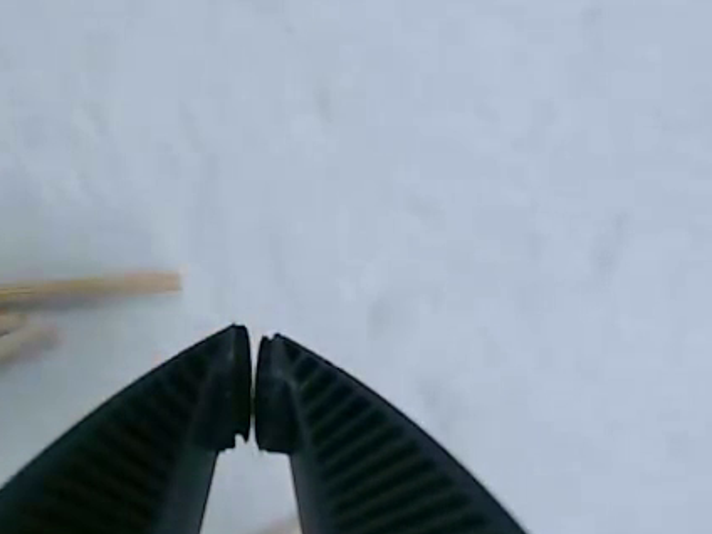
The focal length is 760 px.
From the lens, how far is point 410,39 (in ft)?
0.619

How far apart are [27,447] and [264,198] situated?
0.294 feet

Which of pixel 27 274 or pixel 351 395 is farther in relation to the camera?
pixel 27 274

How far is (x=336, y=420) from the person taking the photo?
0.366 ft

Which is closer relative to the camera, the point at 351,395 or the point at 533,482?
the point at 351,395

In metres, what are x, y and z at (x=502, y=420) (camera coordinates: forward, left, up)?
(0.199, -0.038, -0.040)

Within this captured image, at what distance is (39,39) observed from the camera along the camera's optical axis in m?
0.183

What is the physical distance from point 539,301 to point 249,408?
0.092 m

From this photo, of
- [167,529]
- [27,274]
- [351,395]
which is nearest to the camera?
[167,529]

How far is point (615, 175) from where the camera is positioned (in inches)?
7.66

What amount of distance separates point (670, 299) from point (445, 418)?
0.064 m

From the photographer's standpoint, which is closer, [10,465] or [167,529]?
[167,529]

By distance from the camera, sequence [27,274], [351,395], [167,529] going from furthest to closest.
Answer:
[27,274], [351,395], [167,529]

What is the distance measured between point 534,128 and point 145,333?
11.1 centimetres

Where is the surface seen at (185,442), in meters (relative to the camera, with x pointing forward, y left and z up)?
(0.105, 0.024, -0.025)

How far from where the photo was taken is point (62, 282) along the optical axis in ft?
0.621

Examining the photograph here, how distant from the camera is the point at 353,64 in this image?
0.188 meters

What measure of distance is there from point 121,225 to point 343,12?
77mm

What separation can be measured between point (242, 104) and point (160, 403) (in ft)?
0.319

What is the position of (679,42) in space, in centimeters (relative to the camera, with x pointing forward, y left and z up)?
(19.3, -7.9, 5.5)

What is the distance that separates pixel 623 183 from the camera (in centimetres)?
19.5

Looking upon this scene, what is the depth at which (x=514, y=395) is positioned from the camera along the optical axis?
0.650 ft

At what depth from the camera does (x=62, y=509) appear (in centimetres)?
8.9
